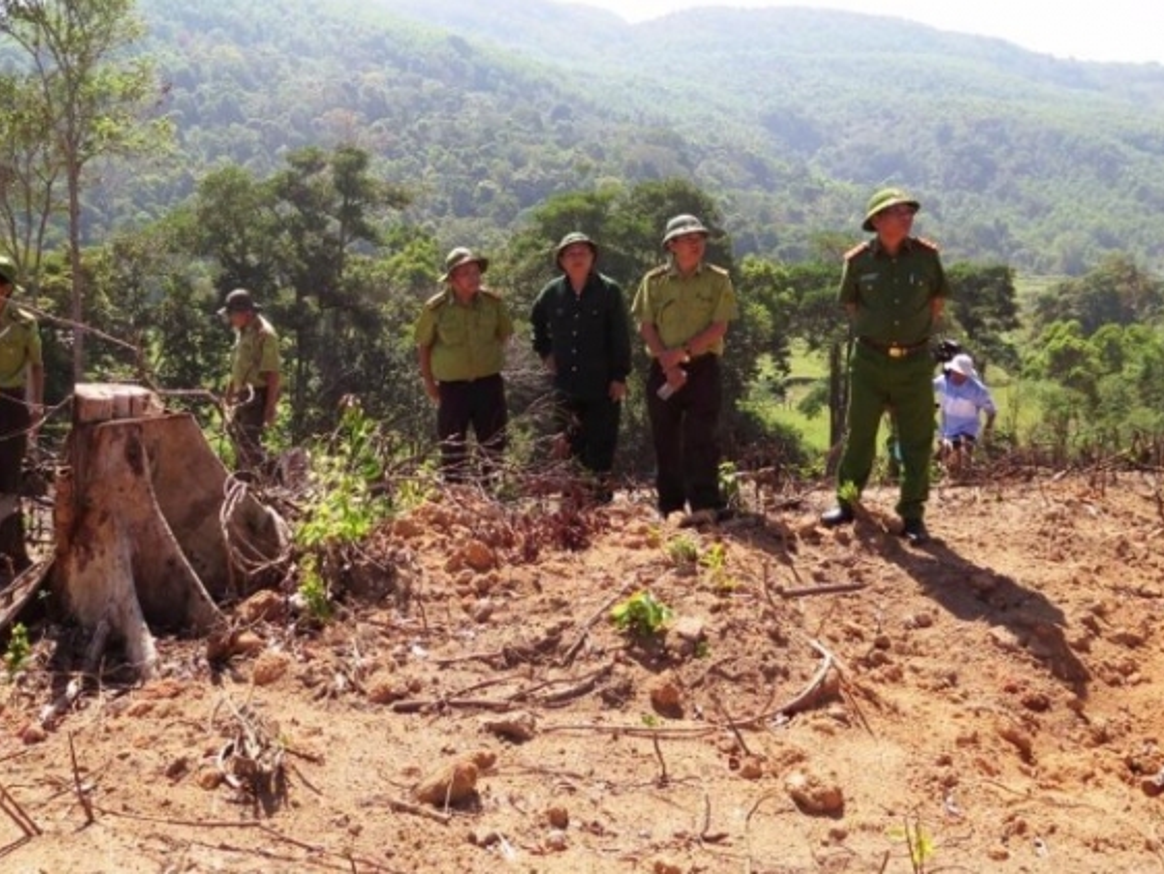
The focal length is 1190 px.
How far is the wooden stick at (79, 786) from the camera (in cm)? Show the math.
Endpoints: (66, 735), (92, 825)
Physical span ≈ 26.5 cm
Apparent span = √((92 - 66)² + (825 - 735)²) = 94 px
Distance from the camera = focal length · physical span / apparent span = 1190 · 26.5 / 94 = 335.5 cm
